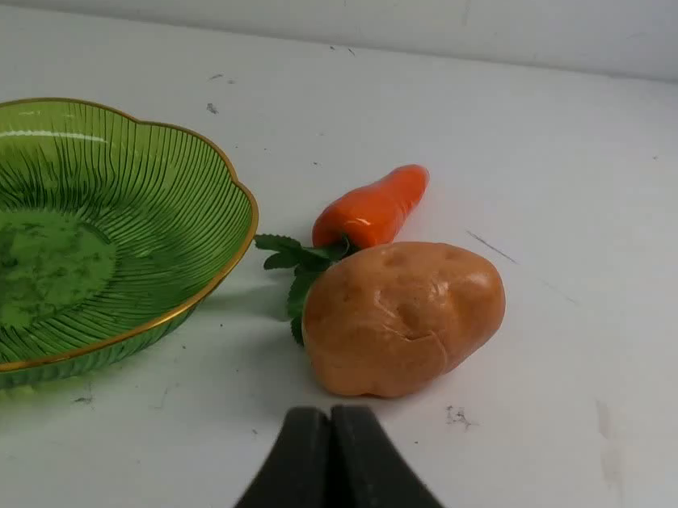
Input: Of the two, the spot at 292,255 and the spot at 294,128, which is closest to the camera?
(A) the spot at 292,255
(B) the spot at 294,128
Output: A
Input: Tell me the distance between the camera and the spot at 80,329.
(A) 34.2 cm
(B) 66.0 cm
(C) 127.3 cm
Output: A
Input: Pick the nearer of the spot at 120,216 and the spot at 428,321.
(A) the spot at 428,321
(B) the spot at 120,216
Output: A
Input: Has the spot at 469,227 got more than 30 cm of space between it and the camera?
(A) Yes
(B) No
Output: A
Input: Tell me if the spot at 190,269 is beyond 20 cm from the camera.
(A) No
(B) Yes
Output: B
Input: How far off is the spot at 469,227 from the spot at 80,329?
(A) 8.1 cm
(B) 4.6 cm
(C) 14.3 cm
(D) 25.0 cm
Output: D
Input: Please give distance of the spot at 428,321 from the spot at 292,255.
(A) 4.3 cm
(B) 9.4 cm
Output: B
